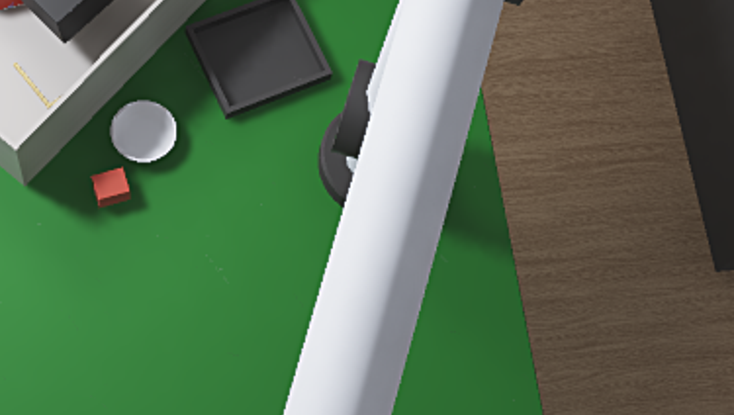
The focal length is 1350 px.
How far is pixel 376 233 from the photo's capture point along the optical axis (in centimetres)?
108.8

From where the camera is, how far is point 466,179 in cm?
165.4

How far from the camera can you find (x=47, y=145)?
153.7 centimetres

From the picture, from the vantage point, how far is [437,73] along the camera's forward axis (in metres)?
1.122

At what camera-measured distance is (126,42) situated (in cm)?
152.7

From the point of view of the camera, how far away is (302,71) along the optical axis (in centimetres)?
166.4

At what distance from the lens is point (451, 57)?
112.7cm
